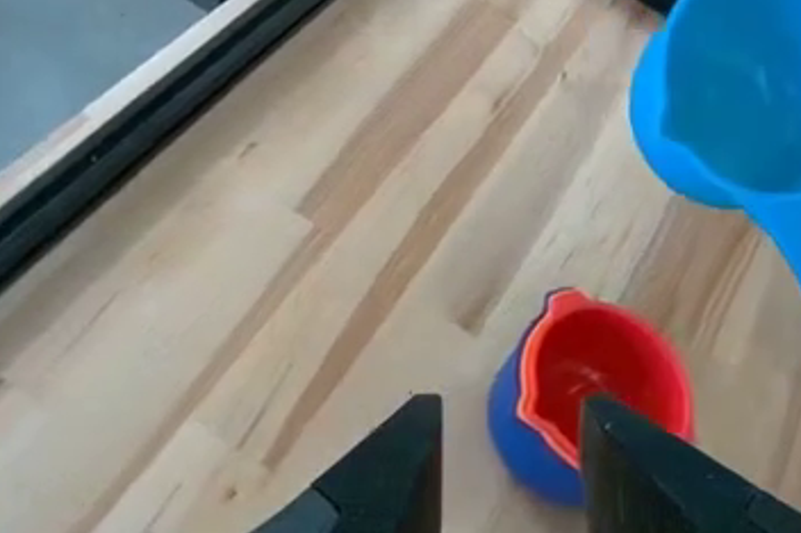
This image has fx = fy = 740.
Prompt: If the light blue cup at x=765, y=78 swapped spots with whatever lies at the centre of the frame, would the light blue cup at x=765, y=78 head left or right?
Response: left

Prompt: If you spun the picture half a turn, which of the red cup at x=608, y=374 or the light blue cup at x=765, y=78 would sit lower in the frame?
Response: the light blue cup

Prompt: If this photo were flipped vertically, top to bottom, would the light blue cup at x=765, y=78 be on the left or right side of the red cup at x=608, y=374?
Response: right

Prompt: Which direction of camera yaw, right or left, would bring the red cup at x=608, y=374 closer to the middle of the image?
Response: right

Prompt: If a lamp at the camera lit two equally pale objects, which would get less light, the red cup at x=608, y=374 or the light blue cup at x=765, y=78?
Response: the red cup

